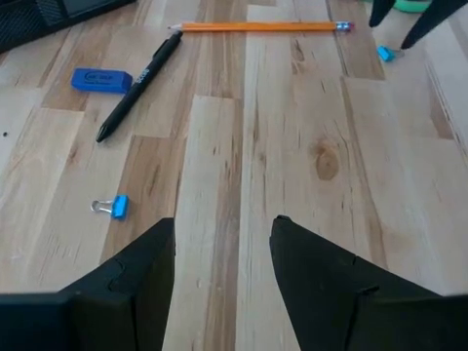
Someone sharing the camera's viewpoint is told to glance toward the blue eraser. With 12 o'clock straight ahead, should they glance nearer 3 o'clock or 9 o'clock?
9 o'clock

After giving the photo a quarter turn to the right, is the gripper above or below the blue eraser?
Below

